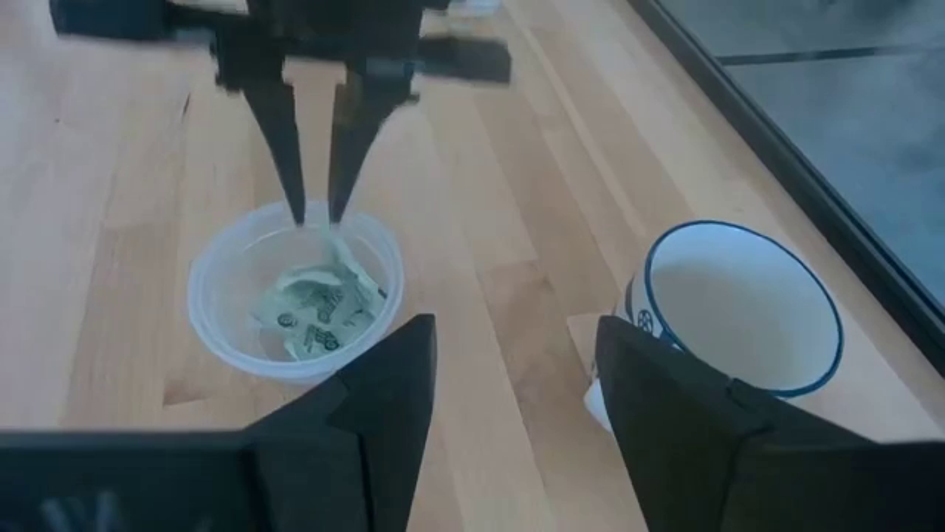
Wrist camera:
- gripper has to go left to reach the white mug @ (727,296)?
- No
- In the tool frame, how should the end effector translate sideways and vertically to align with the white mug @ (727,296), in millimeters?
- Right by 118 mm / down by 42 mm
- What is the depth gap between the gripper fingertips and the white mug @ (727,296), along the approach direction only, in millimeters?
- About 122 mm
